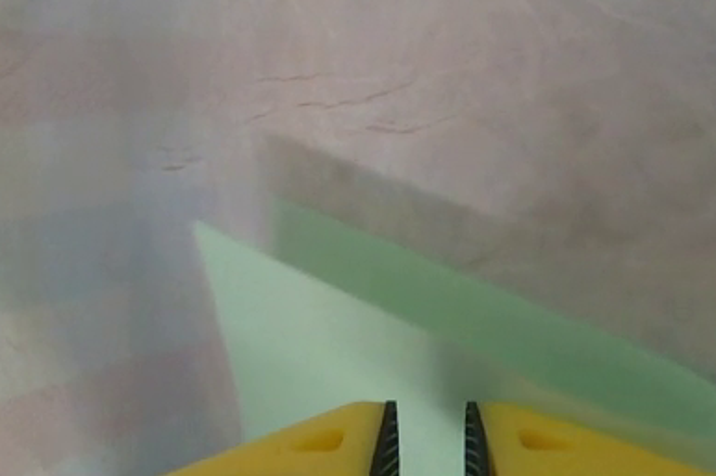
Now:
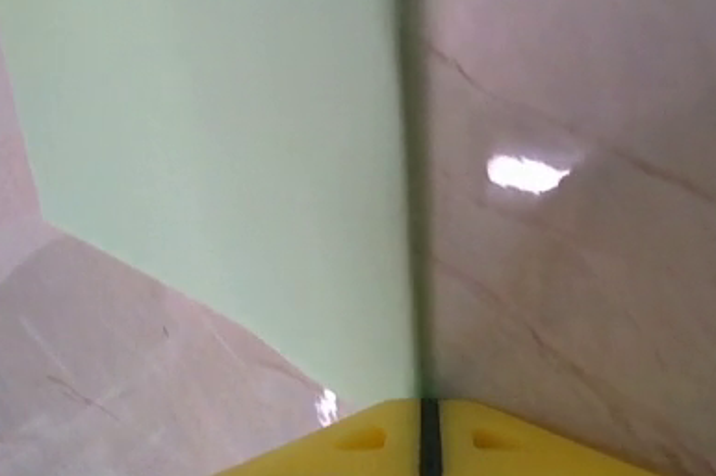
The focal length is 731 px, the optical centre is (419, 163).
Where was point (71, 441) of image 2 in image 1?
out of view
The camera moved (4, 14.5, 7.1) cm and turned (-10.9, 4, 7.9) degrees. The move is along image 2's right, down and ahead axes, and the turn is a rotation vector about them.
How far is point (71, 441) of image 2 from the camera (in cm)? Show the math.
Match in image 1: out of view, so can't triangulate
Depth ≈ 19.1 cm
